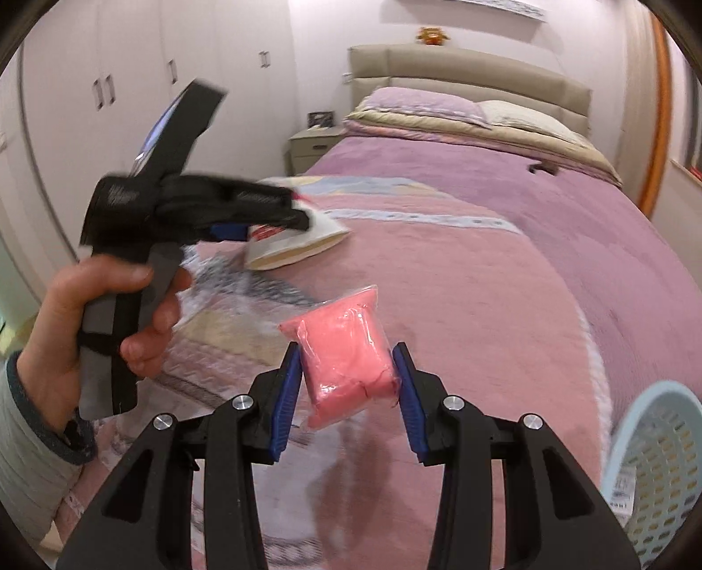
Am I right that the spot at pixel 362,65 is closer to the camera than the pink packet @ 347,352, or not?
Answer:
No.
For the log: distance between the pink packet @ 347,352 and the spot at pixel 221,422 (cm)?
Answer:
The distance is about 5.8 centimeters.
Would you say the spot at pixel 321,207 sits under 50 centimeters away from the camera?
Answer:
Yes.
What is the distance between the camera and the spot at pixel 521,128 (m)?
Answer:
Depth: 1.114 meters.
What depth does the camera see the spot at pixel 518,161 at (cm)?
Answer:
The spot at pixel 518,161 sits about 103.2 centimeters away.
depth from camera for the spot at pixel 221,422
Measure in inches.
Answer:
Maybe 2.6 inches.
